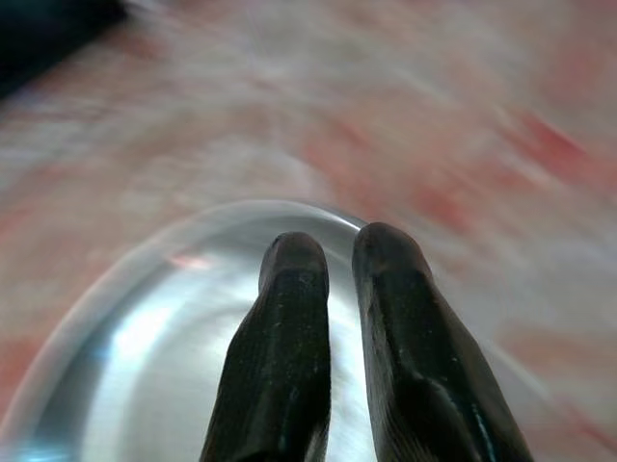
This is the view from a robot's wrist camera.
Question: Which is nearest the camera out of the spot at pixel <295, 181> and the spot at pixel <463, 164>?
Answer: spot at pixel <463, 164>

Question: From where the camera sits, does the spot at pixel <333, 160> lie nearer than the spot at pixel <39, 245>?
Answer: yes

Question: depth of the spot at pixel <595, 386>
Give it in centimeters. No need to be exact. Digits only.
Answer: 14

